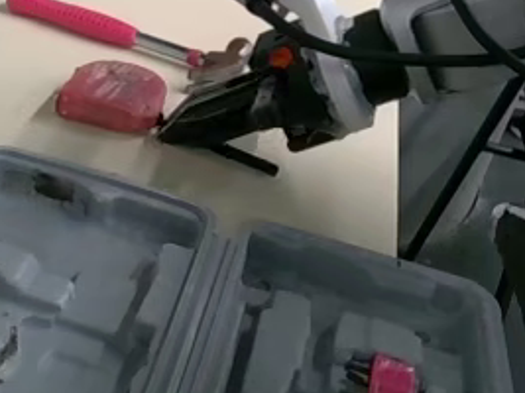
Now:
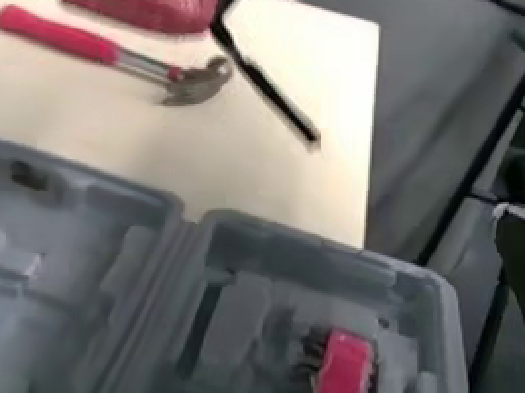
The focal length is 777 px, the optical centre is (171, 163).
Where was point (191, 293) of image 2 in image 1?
[229, 318]
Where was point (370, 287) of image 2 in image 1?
[409, 300]
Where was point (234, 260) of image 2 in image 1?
[270, 273]
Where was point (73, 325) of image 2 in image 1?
[112, 360]
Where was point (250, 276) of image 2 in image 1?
[288, 295]
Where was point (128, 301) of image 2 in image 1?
[166, 332]
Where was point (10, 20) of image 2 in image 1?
[22, 3]
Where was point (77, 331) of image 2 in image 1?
[116, 367]
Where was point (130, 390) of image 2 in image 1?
out of view
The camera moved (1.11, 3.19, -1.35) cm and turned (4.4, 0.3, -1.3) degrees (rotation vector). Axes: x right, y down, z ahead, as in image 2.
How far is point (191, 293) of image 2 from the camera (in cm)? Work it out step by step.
In image 1: (229, 318)
Lens distortion: small
With the camera's turn undone = (229, 318) rotated by (-4.4, -0.3, 1.3) degrees = (222, 382)
Disparity in y = 382 − 293 = 89 px
Pixels from centre = 382 − 163 = 219 px
Depth = (focal length × move down − pixels from centre × move ahead) ÷ disparity = (777 × 3.19 − 219 × (-1.35)) ÷ 89 = (2478.63 − (-295.65)) ÷ 89 = 2774.28 ÷ 89 = 31.2 cm
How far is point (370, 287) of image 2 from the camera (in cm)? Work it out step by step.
In image 1: (409, 300)
Lens distortion: small
With the camera's turn undone = (409, 300) rotated by (-4.4, -0.3, 1.3) degrees = (405, 368)
Disparity in y = 368 − 287 = 81 px
Pixels from centre = 368 − 163 = 205 px
Depth = (focal length × move down − pixels from centre × move ahead) ÷ disparity = (777 × 3.19 − 205 × (-1.35)) ÷ 81 = (2478.63 − (-276.75)) ÷ 81 = 2755.38 ÷ 81 = 34.0 cm
